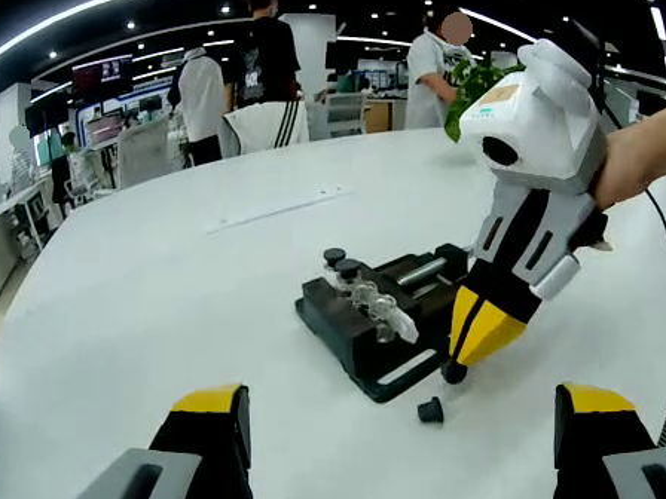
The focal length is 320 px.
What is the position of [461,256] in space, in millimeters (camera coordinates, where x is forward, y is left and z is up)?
(280, -121, -6)

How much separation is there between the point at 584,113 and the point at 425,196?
45.5 cm

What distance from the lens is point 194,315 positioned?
30.9 centimetres

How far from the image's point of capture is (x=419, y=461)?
156mm

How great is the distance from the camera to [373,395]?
20.3cm

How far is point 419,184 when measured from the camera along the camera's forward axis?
2.058 feet

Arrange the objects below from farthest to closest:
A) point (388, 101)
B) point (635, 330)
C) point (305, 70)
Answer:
1. point (305, 70)
2. point (388, 101)
3. point (635, 330)

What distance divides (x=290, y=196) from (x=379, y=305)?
0.42 meters

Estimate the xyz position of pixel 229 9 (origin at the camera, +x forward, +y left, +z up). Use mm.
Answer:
(3613, 1805, 3606)

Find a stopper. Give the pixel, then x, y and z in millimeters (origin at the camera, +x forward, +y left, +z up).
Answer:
(455,373), at (189, -80, -84)

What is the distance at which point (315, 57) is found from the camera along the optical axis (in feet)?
13.79

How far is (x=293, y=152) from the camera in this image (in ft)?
3.32

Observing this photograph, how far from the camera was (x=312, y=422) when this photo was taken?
0.19 metres

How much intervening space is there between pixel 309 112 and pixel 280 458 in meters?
1.25

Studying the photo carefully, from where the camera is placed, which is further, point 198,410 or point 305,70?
point 305,70

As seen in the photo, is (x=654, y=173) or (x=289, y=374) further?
(x=289, y=374)

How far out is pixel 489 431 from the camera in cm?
16.3

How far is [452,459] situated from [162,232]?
56.3 centimetres
